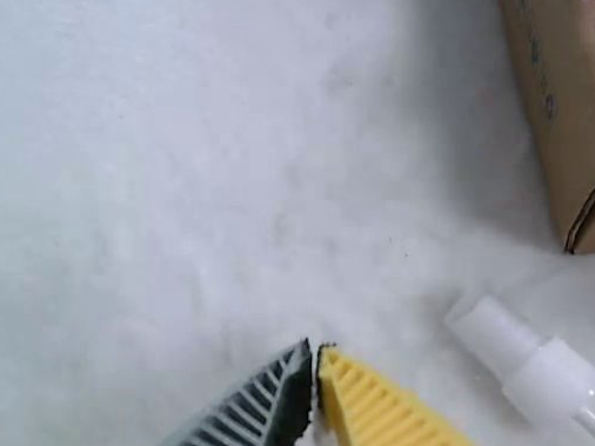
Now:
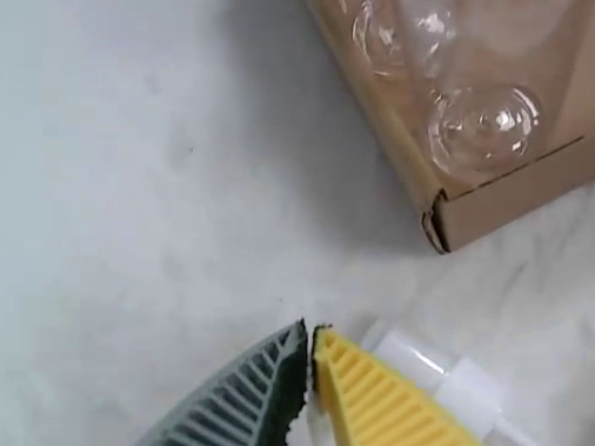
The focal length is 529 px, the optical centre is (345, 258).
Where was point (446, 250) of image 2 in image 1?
[571, 249]
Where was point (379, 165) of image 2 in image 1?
[523, 158]
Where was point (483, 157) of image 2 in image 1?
out of view
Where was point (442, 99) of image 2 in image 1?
out of view
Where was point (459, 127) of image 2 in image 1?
out of view
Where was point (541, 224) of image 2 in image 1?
out of view
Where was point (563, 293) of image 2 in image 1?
out of view
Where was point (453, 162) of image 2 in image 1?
out of view
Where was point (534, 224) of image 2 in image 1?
out of view
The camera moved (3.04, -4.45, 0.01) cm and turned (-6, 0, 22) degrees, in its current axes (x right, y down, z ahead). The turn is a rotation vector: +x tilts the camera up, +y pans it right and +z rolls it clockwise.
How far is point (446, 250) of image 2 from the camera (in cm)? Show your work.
Match in image 1: (571, 249)
Lens distortion: small
Corrected for the turn = (571, 249) rotated by (6, 0, -22) degrees = (544, 109)
Disparity in y = 109 - 250 = -141 px
Pixels from centre = 109 - 258 = -149 px
Depth = (focal length * move down - pixels from centre * move ahead) / disparity = (529 * (-4.45) - (-149) * 0.01) / (-141) = (-2354.05 - (-1.49)) / (-141) = -2352.56 / (-141) = 16.7 cm
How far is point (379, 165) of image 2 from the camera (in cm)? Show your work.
Match in image 1: (523, 158)
Lens distortion: small
Corrected for the turn = (523, 158) rotated by (6, 0, -22) degrees = (466, 38)
Disparity in y = 38 - 165 = -127 px
Pixels from centre = 38 - 258 = -220 px
Depth = (focal length * move down - pixels from centre * move ahead) / disparity = (529 * (-4.45) - (-220) * 0.01) / (-127) = (-2354.05 - (-2.2)) / (-127) = -2351.85 / (-127) = 18.5 cm
